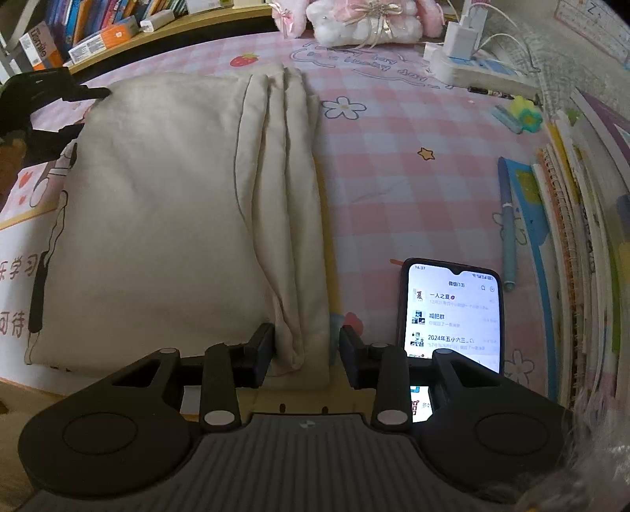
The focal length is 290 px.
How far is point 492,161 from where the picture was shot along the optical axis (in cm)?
22.9

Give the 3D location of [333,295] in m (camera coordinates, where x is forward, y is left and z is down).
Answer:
(0.182, -0.018, 0.021)

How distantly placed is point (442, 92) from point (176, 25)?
441mm

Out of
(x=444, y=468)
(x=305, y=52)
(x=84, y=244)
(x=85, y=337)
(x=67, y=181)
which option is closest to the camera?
(x=444, y=468)

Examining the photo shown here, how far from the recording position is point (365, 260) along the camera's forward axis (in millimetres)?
191

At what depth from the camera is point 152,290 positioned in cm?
16.2

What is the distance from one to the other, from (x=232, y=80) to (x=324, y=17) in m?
0.161

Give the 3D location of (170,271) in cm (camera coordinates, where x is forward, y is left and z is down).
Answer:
(17.2, 8.4, 0.6)

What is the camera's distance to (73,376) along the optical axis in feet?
0.505

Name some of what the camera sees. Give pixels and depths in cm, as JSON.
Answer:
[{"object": "pink plush", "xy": [365, 19], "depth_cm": 27.5}, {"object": "pink checked desk mat", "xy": [393, 189], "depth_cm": 21.5}, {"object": "blue pen", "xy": [508, 224], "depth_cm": 19.1}, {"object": "cream garment", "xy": [169, 220], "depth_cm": 18.7}, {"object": "lit phone", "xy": [452, 315], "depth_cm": 16.2}]

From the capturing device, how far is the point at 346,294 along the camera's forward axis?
0.598ft

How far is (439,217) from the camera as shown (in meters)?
0.203

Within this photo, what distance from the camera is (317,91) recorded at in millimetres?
275

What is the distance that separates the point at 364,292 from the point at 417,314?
37 mm

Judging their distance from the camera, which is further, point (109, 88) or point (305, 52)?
point (305, 52)

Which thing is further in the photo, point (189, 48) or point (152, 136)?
point (189, 48)

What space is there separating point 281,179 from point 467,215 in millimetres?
146

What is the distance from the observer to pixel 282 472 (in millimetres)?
43
